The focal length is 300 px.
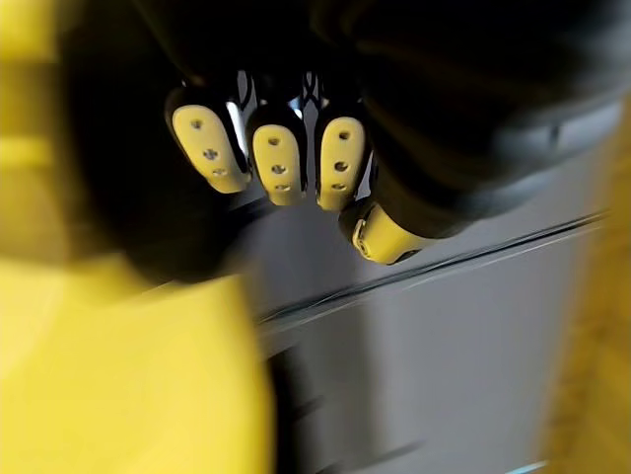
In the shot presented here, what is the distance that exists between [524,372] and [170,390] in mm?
1189

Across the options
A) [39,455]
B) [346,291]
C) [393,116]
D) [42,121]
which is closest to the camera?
[393,116]

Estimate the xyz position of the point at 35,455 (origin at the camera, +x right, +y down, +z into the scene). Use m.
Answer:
(-0.111, 0.081, 0.111)

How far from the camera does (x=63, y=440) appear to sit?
0.12 m

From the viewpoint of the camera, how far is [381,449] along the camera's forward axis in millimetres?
1089

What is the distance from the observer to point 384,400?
101.1 cm

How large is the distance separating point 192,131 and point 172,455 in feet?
0.59

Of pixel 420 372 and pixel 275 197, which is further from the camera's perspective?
pixel 420 372

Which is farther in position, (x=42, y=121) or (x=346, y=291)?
(x=346, y=291)

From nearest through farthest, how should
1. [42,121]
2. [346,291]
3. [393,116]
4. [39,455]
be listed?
1. [393,116]
2. [42,121]
3. [39,455]
4. [346,291]

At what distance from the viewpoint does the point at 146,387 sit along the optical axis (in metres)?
0.15

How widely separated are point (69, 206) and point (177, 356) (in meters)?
0.10

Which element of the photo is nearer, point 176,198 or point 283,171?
point 283,171

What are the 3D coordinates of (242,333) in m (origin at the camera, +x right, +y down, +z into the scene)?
(-0.067, 0.071, 0.240)

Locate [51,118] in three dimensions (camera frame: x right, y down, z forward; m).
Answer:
(-0.078, -0.036, 0.084)

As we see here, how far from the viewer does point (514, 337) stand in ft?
3.25

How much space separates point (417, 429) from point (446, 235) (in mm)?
1256

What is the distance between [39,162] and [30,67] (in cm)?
5.1

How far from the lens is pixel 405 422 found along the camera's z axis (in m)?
1.07

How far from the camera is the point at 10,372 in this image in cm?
11.3

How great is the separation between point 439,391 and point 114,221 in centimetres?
118.1

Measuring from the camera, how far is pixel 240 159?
8.9 cm

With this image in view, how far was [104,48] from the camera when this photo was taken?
3.41 inches
